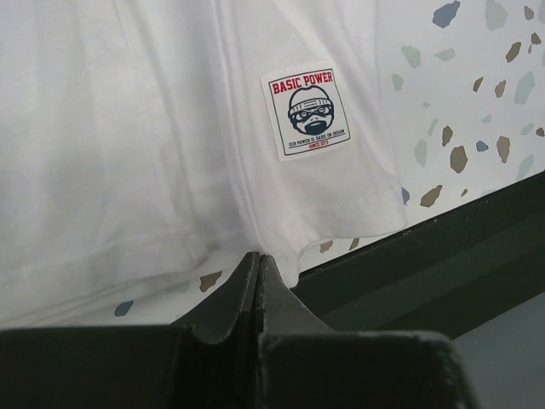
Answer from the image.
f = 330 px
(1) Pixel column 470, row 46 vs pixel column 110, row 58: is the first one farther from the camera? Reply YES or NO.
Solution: YES
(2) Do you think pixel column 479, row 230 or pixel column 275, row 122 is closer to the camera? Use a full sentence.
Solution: When pixel column 479, row 230 and pixel column 275, row 122 are compared by distance to the camera, the closer is pixel column 275, row 122.
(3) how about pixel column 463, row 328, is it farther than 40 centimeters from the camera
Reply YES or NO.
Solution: NO
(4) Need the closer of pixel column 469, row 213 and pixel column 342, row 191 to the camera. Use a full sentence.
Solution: Of pixel column 469, row 213 and pixel column 342, row 191, nearest the camera position is pixel column 342, row 191.
